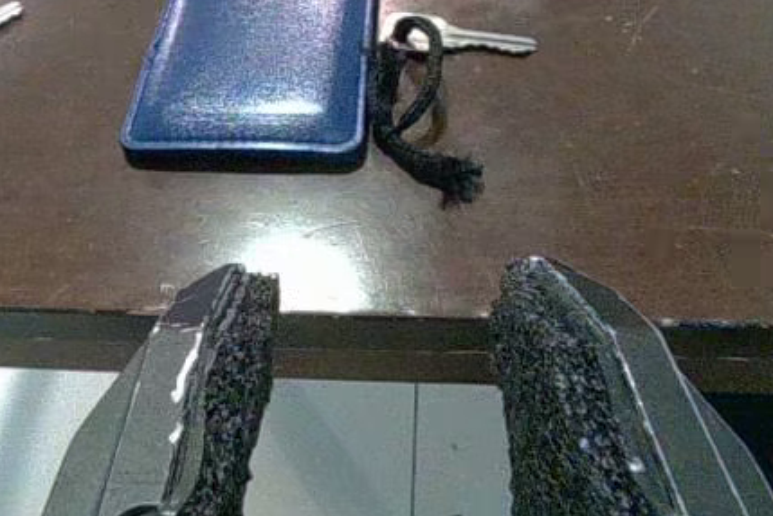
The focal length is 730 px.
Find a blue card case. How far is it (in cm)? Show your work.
Position in the image: (265, 36)
Edge pixels: (150, 47), (370, 47)
Size in pixels = 370 - 150 = 220 px
Actual size ~ 7.0 cm
Depth = focal length * actual size / size in pixels = 730 * 7.0 / 220 = 23.2 cm
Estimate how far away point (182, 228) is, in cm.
19.7
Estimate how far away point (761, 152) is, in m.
0.195
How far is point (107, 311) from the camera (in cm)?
18.3
